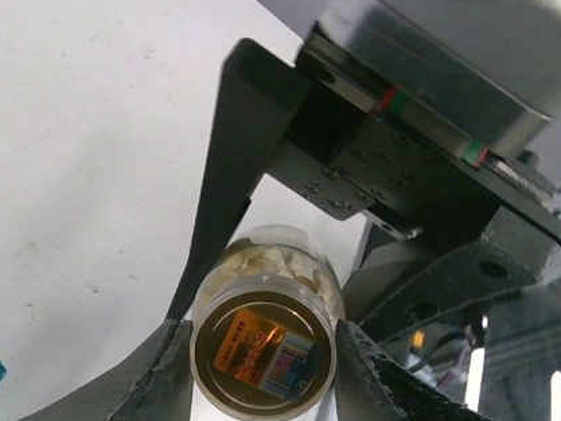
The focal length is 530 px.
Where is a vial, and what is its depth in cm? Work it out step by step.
Position in the image: (269, 310)
Endpoints: (192, 321), (334, 327)
Size in pixels = sqrt((334 - 192)**2 + (327 - 321)**2) = 142 px
Actual size ~ 3.8 cm
Distance = focal length * actual size / size in pixels = 530 * 3.8 / 142 = 14.2 cm
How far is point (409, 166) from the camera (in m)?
0.14
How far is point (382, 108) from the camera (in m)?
0.13
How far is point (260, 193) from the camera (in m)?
0.47
